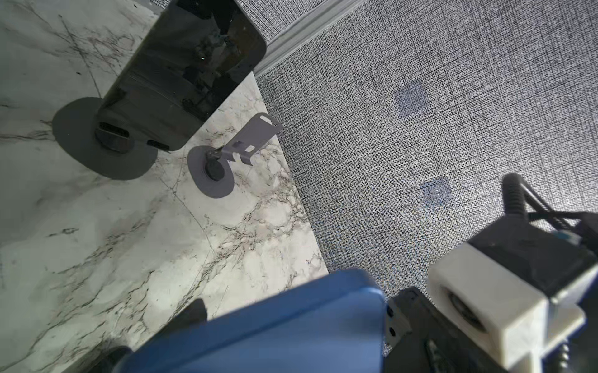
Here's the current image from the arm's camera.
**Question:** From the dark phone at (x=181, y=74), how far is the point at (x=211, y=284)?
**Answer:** Around 22.9 cm

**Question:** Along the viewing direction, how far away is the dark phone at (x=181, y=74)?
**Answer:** Around 17.4 cm

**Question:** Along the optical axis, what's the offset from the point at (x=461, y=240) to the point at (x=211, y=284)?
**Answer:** Around -26.9 cm

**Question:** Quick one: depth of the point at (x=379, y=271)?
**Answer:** Around 63.1 cm

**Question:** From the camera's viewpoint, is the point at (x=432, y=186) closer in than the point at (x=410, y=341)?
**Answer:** No

